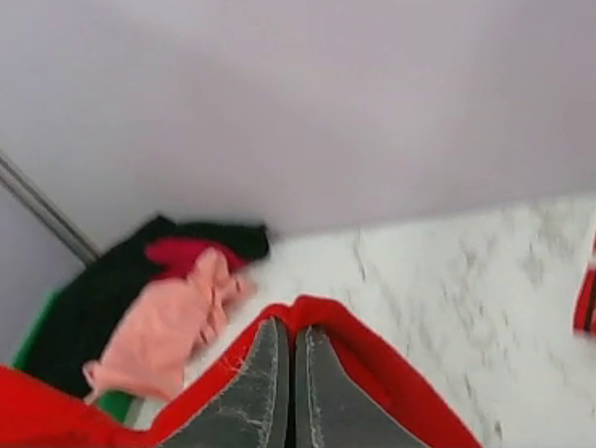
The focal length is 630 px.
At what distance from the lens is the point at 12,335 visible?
101.6 cm

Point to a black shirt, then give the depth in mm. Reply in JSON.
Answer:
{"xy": [104, 298], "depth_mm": 981}

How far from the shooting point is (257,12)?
71.6 cm

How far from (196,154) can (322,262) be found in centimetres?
24.0

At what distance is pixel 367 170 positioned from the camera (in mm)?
858

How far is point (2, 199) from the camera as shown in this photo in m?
1.034

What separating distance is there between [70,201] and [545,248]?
753 millimetres

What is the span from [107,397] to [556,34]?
714 mm

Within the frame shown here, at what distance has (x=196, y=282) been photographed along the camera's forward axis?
36.86 inches

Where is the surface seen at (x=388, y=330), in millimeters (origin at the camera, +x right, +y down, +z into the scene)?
(114, 135, 791)

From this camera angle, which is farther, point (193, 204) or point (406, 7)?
point (193, 204)

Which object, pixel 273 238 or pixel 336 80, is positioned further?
pixel 273 238

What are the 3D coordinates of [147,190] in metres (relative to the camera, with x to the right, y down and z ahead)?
(-0.236, -0.053, 0.998)

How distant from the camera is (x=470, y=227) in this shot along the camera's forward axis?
33.29 inches

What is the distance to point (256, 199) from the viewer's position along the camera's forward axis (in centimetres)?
95.4

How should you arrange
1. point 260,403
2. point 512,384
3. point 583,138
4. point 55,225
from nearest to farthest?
point 260,403 < point 512,384 < point 583,138 < point 55,225

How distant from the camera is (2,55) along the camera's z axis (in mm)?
854

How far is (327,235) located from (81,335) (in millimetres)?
416
